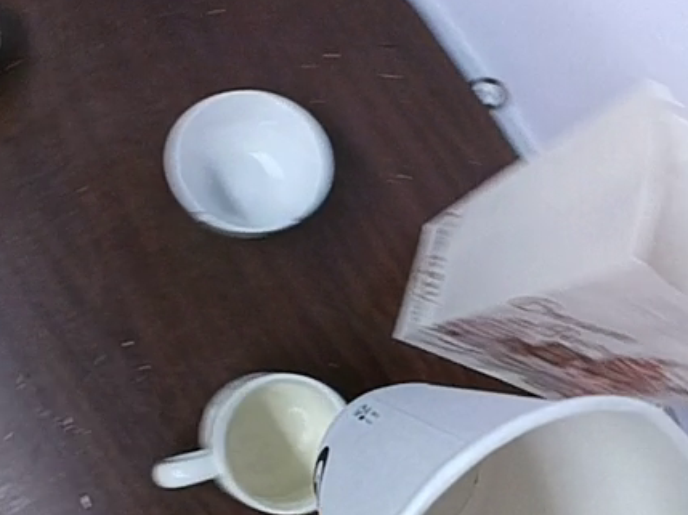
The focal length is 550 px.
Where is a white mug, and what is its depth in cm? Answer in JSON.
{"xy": [268, 419], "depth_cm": 40.5}
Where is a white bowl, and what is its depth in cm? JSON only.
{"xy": [246, 154], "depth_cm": 42.8}
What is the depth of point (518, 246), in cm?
31.4
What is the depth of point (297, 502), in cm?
33.2
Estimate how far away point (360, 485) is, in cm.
10.7
